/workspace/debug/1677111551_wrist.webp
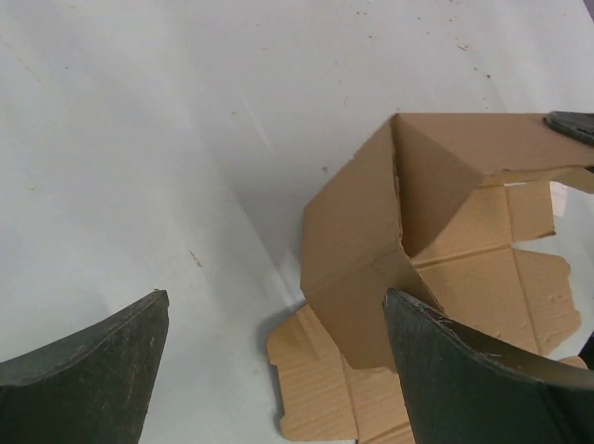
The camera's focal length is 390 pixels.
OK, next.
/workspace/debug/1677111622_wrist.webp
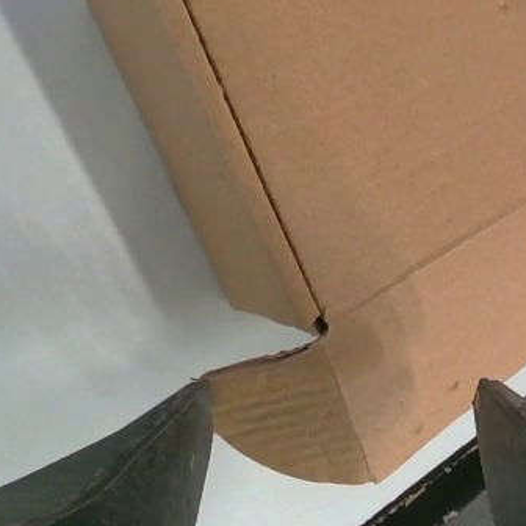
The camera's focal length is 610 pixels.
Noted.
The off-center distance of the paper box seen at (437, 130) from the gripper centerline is 26 millimeters to the right.
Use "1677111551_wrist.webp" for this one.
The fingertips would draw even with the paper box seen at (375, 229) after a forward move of 21 millimeters.
